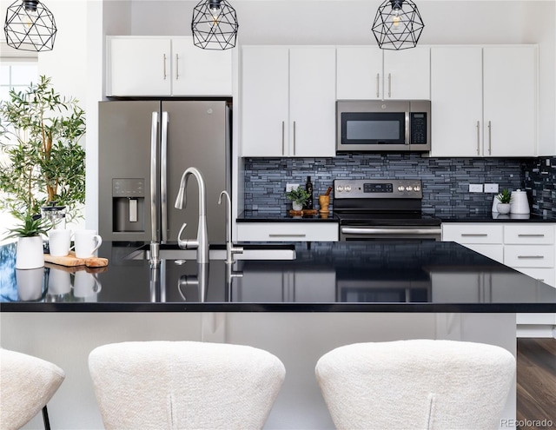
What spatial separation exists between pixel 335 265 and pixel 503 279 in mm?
593

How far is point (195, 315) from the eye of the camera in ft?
6.30

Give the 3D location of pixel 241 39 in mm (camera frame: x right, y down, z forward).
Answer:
(-305, -1486, 4738)

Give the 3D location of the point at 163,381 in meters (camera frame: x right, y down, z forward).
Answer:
(-0.26, 0.39, 1.29)

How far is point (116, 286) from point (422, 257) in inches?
48.6

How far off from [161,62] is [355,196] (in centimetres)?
189

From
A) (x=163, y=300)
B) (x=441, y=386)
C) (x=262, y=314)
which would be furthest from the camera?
(x=262, y=314)

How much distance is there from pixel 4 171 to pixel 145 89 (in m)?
1.37

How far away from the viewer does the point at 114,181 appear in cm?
385

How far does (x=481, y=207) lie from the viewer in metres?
4.74

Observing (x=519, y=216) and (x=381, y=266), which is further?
(x=519, y=216)

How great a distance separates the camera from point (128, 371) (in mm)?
1295

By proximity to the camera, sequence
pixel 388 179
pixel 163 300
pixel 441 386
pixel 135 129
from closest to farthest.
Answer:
pixel 441 386
pixel 163 300
pixel 135 129
pixel 388 179

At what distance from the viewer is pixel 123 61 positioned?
4.06 m

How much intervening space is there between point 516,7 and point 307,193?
2.33 metres

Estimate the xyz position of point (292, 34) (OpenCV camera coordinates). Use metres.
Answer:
(0.12, -1.53, 4.74)

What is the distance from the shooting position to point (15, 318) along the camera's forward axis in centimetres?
195

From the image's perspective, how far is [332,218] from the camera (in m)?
4.14

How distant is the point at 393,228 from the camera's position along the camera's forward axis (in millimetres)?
4020

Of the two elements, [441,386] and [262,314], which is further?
[262,314]

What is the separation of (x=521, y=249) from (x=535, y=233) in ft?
0.51

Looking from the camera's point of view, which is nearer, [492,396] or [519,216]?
[492,396]

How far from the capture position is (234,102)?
13.5 ft
